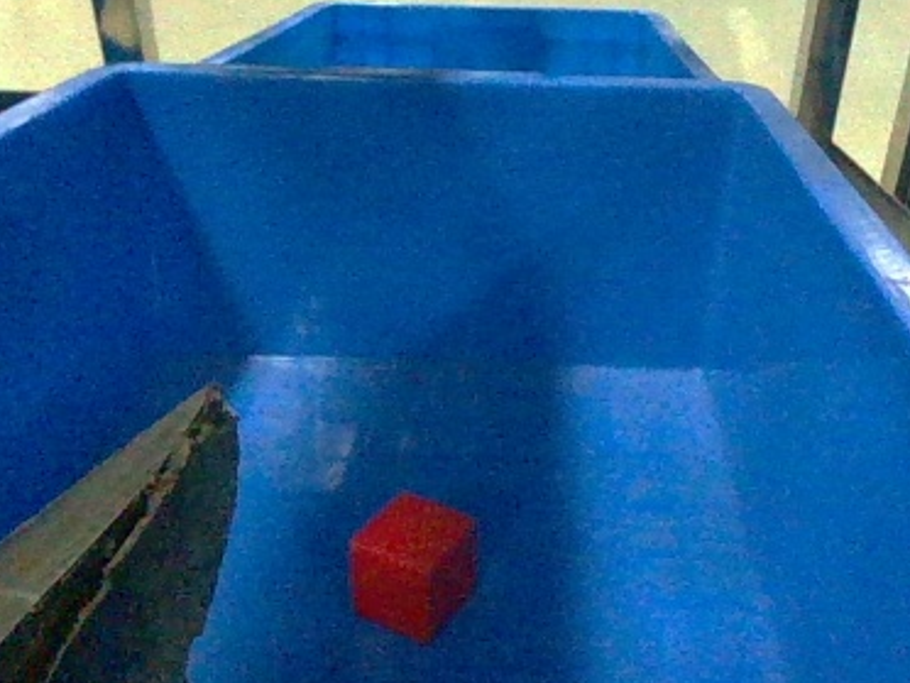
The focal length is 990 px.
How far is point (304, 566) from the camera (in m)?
0.412
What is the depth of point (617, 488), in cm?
47.2
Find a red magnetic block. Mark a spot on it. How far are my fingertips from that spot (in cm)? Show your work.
Where the fingertips would meet: pixel (648, 432), depth ≈ 10.1 cm
Red magnetic block: pixel (417, 561), depth ≈ 36.3 cm
Forward = object depth - fingertip depth = 36.3 - 10.1 = 26.2 cm
Right of the fingertips ≈ -6.2 cm
Down from the fingertips ≈ 10.7 cm
Total distance = sqrt(forward^2 + right^2 + down^2) = sqrt(26.2^2 + (-6.2)^2 + 10.7^2) = 29.0 cm
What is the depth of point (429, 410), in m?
0.526
